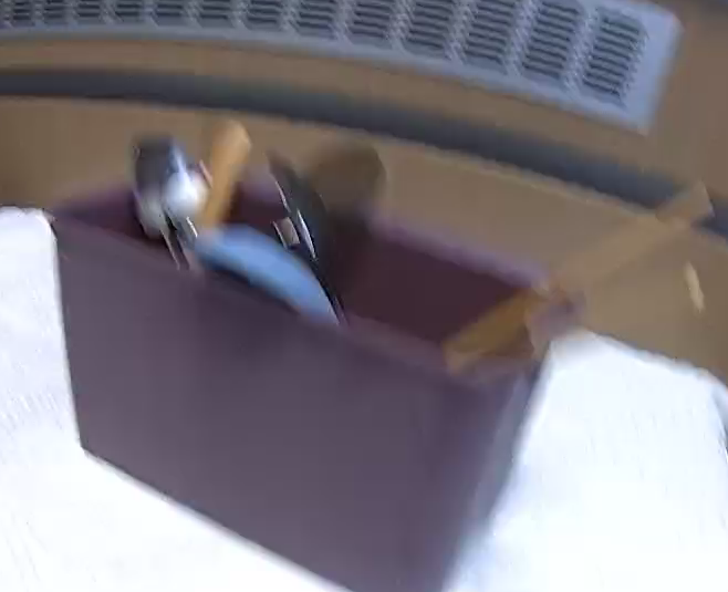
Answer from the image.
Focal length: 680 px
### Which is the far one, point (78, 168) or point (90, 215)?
point (78, 168)

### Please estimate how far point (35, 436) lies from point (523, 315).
220 mm

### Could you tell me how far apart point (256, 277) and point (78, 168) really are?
410 mm

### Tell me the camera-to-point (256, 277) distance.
190 mm

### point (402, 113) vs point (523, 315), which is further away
point (402, 113)

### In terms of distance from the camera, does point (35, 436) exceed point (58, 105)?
nope

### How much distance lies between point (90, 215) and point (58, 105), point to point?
319 mm

